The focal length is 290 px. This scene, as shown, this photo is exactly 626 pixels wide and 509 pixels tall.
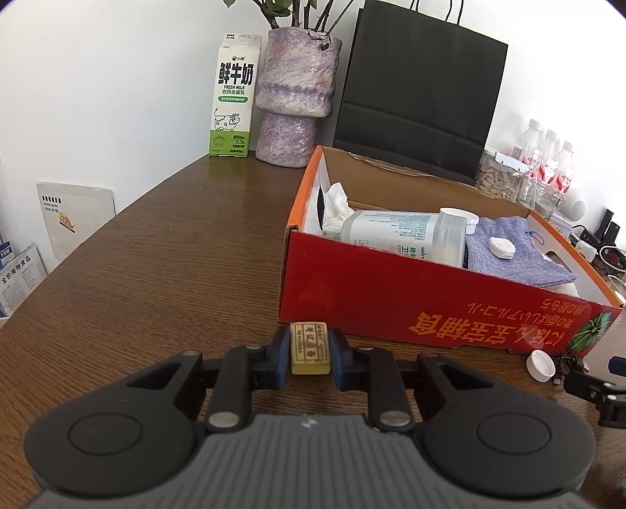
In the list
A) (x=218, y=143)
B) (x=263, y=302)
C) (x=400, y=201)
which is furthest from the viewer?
(x=218, y=143)

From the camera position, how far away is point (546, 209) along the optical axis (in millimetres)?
426

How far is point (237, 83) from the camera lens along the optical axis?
423 millimetres

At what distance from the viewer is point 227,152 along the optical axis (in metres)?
0.491

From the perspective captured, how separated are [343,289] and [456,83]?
1.394ft

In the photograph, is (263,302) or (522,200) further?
(522,200)

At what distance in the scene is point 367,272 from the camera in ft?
0.524

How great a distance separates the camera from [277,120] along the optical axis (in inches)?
17.45

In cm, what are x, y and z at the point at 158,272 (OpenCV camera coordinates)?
(-12.3, 0.8, 21.4)

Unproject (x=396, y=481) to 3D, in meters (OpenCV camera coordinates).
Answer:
(0.015, 0.039, 0.040)

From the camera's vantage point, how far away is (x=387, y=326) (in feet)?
0.601

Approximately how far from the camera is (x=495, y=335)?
180 mm

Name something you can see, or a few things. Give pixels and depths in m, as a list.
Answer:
- small eraser (309,347): 0.135 m
- counter (157,274): 0.212 m
- red box (391,298): 0.168 m

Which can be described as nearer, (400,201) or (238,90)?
(400,201)

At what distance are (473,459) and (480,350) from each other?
0.617ft

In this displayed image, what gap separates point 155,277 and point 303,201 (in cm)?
13.1

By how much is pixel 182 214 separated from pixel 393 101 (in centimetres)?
35.8

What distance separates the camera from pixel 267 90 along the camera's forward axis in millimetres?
412
